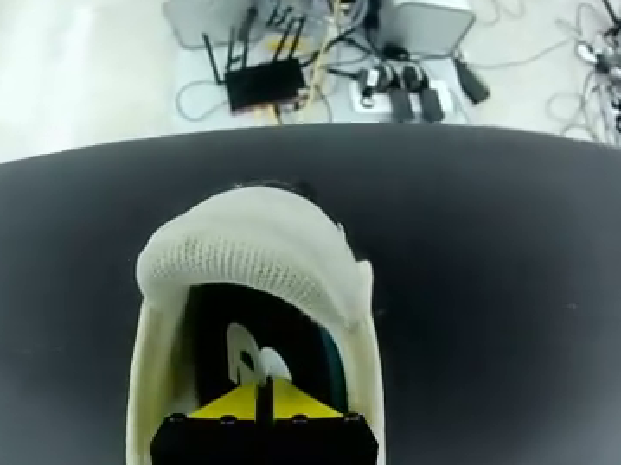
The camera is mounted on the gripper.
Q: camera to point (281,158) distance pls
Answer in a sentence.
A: The z-distance from the camera to point (281,158) is 188 mm.
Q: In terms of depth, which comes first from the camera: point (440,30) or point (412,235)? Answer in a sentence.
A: Between point (412,235) and point (440,30), the nearer to the camera turns out to be point (412,235).
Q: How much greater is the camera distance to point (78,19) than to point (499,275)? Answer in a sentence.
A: Compared with point (499,275), point (78,19) is farther from the lens by 847 mm.
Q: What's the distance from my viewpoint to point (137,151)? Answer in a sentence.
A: The camera is separated from point (137,151) by 185 mm.
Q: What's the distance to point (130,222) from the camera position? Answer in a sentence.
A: From where the picture was taken, point (130,222) is about 179 mm away.
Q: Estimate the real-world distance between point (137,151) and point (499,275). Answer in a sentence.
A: The 3D distance between point (137,151) and point (499,275) comes to 214 mm.
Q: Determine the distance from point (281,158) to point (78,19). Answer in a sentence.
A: The distance from point (281,158) to point (78,19) is 1450 mm.
